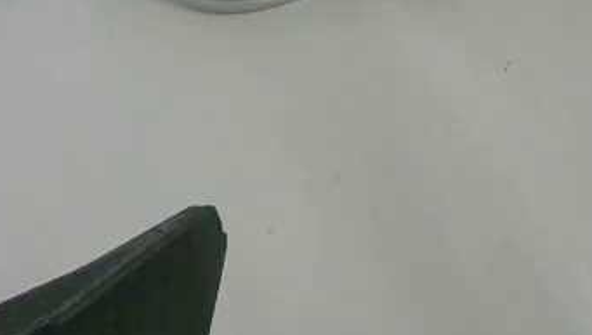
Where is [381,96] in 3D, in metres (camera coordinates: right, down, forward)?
(0.049, -0.040, 0.422)

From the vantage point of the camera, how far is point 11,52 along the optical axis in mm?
452

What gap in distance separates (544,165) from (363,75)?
11.5 centimetres

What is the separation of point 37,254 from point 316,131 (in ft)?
0.482

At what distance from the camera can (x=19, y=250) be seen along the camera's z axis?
1.282 feet

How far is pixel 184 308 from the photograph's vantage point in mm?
135

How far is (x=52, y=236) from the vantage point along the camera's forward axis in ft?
1.289

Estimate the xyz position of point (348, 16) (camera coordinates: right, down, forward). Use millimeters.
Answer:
(32, -91, 452)

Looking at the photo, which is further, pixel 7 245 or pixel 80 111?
pixel 80 111

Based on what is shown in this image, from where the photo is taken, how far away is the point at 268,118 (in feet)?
1.373

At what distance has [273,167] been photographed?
40.3cm

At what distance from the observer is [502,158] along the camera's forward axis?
0.395m

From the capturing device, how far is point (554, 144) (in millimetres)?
397

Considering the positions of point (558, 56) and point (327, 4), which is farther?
point (327, 4)

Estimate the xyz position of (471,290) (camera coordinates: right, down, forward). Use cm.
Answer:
(8.6, 6.0, 36.0)

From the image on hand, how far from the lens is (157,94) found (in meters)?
0.431

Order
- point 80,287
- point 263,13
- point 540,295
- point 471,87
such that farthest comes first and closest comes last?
point 263,13, point 471,87, point 540,295, point 80,287

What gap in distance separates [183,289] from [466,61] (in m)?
0.329

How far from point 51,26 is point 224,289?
195mm

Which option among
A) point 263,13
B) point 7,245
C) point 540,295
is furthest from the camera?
point 263,13

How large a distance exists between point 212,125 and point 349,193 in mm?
84

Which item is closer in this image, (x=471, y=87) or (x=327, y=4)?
(x=471, y=87)

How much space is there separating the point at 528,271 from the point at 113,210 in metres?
0.208
